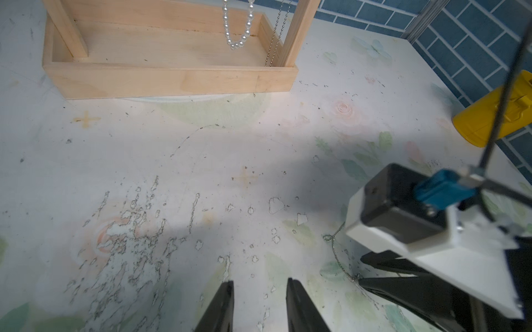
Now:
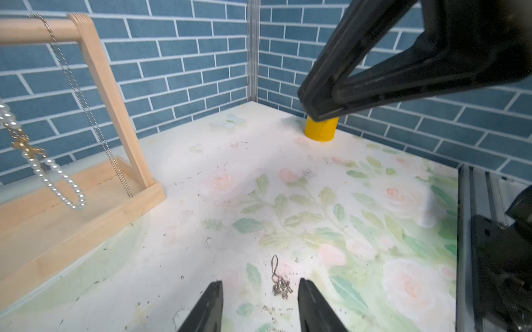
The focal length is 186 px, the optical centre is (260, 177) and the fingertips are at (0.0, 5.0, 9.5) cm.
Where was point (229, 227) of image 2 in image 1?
[337, 159]
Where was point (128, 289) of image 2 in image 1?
[240, 150]
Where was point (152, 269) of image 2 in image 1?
[262, 147]
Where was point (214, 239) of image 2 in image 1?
[321, 161]
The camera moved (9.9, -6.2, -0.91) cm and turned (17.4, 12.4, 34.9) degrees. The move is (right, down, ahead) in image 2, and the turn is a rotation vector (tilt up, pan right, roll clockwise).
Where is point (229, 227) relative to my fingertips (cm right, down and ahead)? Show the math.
Same point in image 1: (337, 159)
Lens distortion: small
Without the rotation = (337, 159) rotated by (-17.4, -12.4, -34.9) degrees = (288, 185)
Shift in x = 288 - 229 = 59 px
Pixels from centre = 288 - 260 = 28 px
Depth = (focal length · move right - pixels from centre · move ahead) / shift = (186 · 9.9 - 28 · (-0.91)) / 59 = (1841.4 - (-25.48)) / 59 = 1866.88 / 59 = 31.6 cm
Right of the camera ≈ -5.3 cm
Down from the camera ≈ 7.9 cm
From the fingertips = (right, down, depth) - fingertips = (-5.3, 7.9, 31.6) - (0.0, 5.0, 9.5) = (-5.3, 2.9, 22.1) cm
Between the fingers? no
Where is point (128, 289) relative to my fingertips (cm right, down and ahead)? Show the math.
Same point in image 1: (240, 150)
Lens distortion: small
Without the rotation = (240, 150) rotated by (-17.4, -12.4, -34.9) degrees = (204, 234)
Shift in x = 204 - 128 = 76 px
Pixels from centre = 204 - 260 = -56 px
Depth = (focal length · move right - pixels from centre · move ahead) / shift = (186 · 9.9 - (-56) · (-0.91)) / 76 = (1841.4 - 50.96) / 76 = 1790.44 / 76 = 23.6 cm
Right of the camera ≈ -16.7 cm
Down from the camera ≈ 13.3 cm
From the fingertips = (right, down, depth) - fingertips = (-16.7, 13.3, 23.6) - (0.0, 5.0, 9.5) = (-16.7, 8.3, 14.1) cm
Between the fingers? no
